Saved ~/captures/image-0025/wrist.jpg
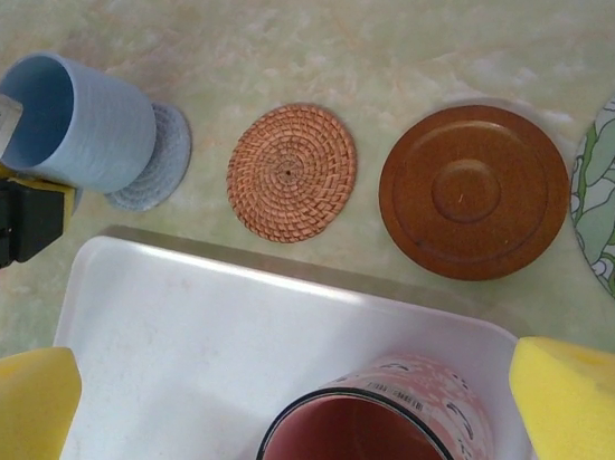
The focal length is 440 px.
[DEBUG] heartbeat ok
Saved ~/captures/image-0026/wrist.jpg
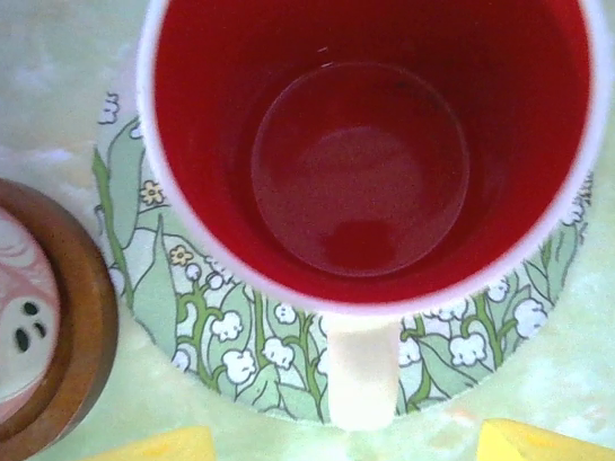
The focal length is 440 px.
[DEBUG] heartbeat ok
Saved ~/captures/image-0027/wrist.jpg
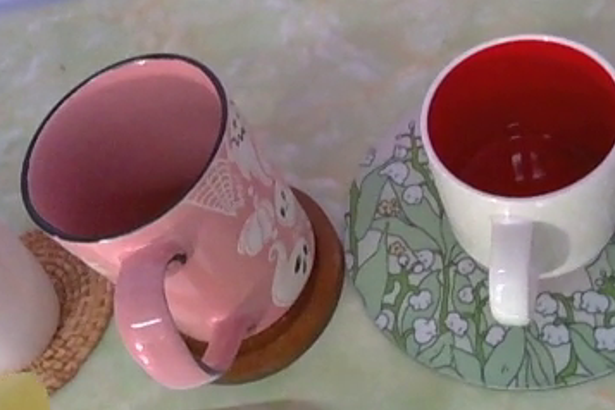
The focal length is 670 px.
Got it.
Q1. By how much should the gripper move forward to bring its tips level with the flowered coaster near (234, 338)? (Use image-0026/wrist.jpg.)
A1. 66 millimeters

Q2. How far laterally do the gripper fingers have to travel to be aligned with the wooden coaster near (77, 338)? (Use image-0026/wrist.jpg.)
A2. 94 millimeters left

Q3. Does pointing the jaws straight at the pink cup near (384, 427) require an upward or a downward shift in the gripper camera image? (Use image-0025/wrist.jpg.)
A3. down

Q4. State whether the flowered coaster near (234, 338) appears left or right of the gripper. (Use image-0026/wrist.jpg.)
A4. left

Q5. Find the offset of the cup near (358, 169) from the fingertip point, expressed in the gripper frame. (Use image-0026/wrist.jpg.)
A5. 5 millimeters right / 40 millimeters up / 86 millimeters forward

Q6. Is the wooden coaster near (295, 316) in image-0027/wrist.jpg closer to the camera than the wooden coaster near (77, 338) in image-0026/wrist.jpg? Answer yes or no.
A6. no

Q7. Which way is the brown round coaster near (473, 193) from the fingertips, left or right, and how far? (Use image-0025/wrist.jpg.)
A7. 114 millimeters right

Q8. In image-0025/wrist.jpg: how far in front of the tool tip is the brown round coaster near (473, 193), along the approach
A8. 175 millimeters

